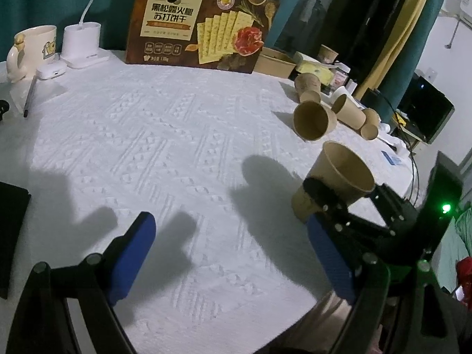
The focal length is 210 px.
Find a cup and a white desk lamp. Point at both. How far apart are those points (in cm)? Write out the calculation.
Cup: pixel (314, 118), depth ≈ 37.8 cm
White desk lamp: pixel (81, 51), depth ≈ 31.8 cm
Offset in the image plane ≈ 48.6 cm
Depth offset = 37.8 - 31.8 = 6.0 cm
Total distance = √(offset in the image plane² + depth offset²) = √(48.6² + 6.0²) = 49.0 cm
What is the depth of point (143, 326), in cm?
10.7
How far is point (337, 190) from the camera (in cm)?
18.4
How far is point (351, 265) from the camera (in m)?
0.067
